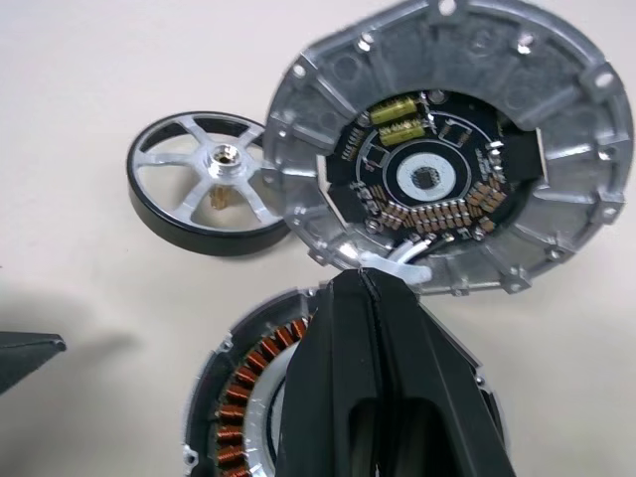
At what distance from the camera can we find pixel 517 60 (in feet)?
0.270

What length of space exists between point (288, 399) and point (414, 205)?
0.072 m

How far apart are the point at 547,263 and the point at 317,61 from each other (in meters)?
0.083

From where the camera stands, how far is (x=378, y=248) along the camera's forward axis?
0.408 feet

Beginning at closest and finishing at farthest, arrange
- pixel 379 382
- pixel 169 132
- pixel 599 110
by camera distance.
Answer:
pixel 379 382 → pixel 599 110 → pixel 169 132

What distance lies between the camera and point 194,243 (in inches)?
6.30

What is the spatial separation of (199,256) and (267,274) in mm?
34

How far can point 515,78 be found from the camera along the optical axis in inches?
3.32

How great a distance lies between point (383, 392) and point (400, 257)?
0.222 ft

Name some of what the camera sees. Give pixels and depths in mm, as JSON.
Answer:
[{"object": "lid", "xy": [447, 149], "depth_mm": 101}]

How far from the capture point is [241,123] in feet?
0.638

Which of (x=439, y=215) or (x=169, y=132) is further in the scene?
(x=169, y=132)

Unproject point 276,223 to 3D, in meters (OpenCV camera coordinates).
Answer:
(-0.016, -0.008, 0.169)

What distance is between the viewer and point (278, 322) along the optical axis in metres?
0.136

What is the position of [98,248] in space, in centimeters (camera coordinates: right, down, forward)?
(-10.0, 0.3, 18.3)

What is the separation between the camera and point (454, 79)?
0.289ft

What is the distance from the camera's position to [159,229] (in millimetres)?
159

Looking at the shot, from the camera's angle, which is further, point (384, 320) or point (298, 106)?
point (298, 106)
